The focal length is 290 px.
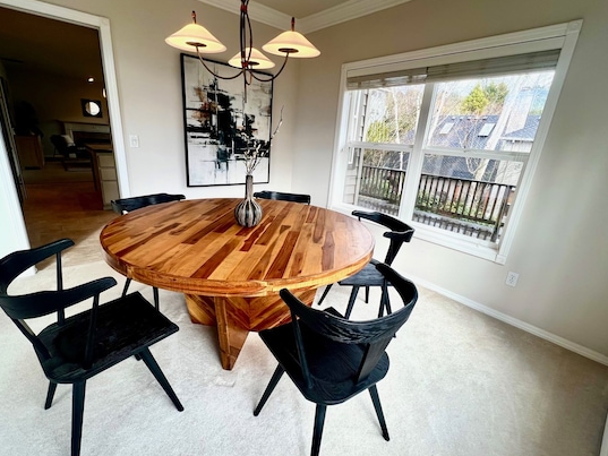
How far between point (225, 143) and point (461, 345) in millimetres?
2936

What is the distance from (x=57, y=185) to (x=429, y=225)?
7.69 m

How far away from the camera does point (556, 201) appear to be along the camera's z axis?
2038 millimetres

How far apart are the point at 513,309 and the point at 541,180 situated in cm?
101

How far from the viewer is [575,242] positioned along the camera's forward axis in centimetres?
199

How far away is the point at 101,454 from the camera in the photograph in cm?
116

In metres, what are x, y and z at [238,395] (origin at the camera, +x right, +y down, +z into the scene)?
(-0.35, 0.88, 1.48)

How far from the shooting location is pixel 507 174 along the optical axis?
2.31m

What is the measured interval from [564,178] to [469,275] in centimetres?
97

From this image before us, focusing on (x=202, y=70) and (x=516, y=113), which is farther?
(x=202, y=70)

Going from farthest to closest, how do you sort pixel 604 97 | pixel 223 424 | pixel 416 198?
pixel 416 198
pixel 604 97
pixel 223 424

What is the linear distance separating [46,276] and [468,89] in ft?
13.1

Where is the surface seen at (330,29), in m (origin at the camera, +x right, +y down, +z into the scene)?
(0.28, -2.16, 3.21)

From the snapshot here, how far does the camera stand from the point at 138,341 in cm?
118

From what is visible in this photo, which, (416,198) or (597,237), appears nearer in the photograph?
(597,237)

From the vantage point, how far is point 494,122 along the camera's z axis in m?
2.34

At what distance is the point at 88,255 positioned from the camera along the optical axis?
2.95 metres

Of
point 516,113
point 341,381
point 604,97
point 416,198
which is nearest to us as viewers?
point 341,381

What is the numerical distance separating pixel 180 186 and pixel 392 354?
262 cm

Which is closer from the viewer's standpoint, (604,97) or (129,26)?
(604,97)

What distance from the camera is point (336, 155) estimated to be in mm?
3401

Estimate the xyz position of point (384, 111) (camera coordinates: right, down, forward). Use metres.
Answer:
(0.83, -1.22, 3.07)

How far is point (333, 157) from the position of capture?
342 cm
